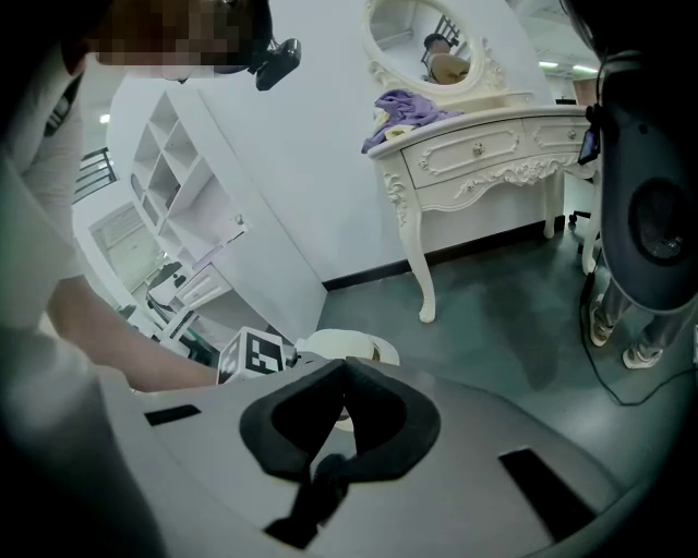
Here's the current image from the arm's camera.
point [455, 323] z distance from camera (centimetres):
69
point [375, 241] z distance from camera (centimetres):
104
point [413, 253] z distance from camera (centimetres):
56
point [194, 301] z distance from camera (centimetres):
74
